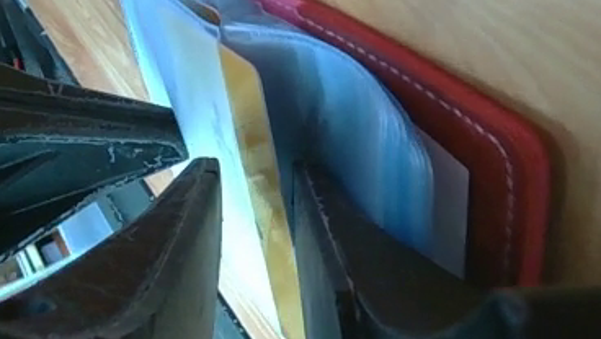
How far is pixel (134, 77) beyond pixel (528, 108) as seen from the camera?
[A] 85 millimeters
[B] 179 millimeters
-> [B] 179 millimeters
depth from camera for pixel (294, 124)
[A] 609 millimeters
[B] 290 millimeters
[C] 138 millimeters
-> [C] 138 millimeters
Estimate depth: pixel (363, 281).
[A] 539 millimeters
[B] 288 millimeters
[C] 82 millimeters
[D] 154 millimeters
-> [C] 82 millimeters
How far is pixel (399, 75) from me, looking through this camera?
[A] 180 millimeters
[B] 299 millimeters
[C] 109 millimeters
-> [C] 109 millimeters
